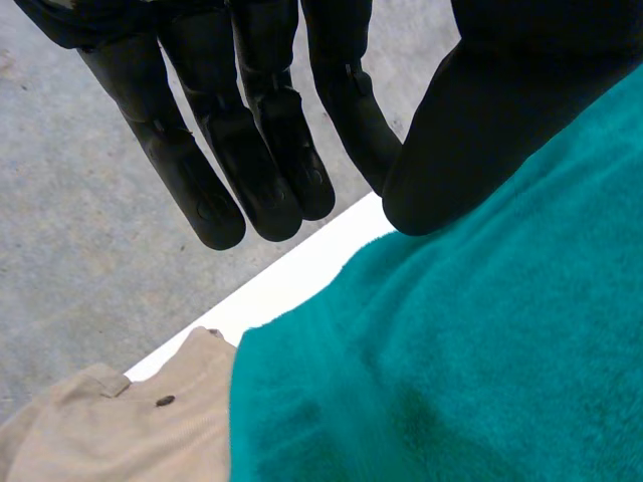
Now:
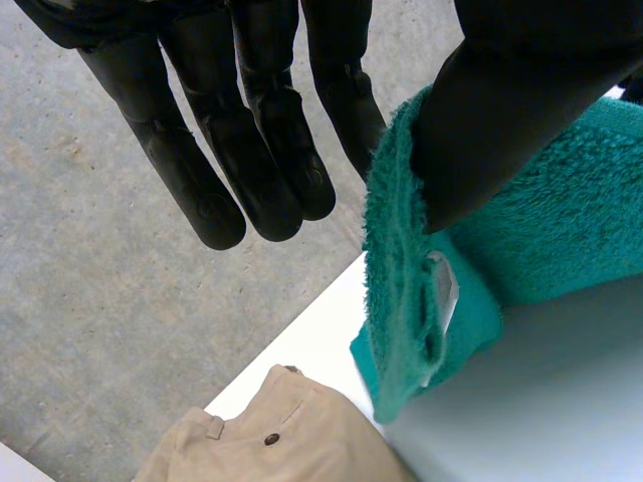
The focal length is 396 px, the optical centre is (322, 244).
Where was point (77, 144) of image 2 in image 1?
[8, 57]
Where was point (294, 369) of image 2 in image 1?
[216, 332]
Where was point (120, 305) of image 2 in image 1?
[40, 245]
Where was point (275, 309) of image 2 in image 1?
[219, 274]
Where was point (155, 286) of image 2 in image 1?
[84, 230]
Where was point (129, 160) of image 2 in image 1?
[68, 85]
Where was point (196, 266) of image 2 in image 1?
[134, 215]
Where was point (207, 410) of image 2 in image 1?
[128, 372]
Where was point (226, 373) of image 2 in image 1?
[155, 336]
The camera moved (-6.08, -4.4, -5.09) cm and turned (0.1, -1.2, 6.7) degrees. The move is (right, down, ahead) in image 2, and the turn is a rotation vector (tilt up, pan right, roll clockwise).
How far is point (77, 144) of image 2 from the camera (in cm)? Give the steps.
Same point in image 1: (8, 57)
Lens distortion: small
Without the rotation = (8, 57) rotated by (-0.1, 1.2, -6.7) degrees = (2, 98)
Disparity in x = 2 - 77 = -75 px
Pixels from centre = 2 - 322 = -320 px
Depth = (focal length * move right - pixels from centre * move ahead) / disparity = (396 * (-6.08) - (-320) * (-5.09)) / (-75) = (-2407.68 - 1628.8) / (-75) = -4036.48 / (-75) = 53.8 cm
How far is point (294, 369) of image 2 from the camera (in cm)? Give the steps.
Same point in image 1: (216, 332)
Lens distortion: small
Without the rotation = (216, 332) rotated by (-0.1, 1.2, -6.7) degrees = (236, 344)
Disparity in x = 236 - 294 = -58 px
Pixels from centre = 236 - 322 = -86 px
Depth = (focal length * move right - pixels from centre * move ahead) / disparity = (396 * (-6.08) - (-86) * (-5.09)) / (-58) = (-2407.68 - 437.74) / (-58) = -2845.42 / (-58) = 49.1 cm
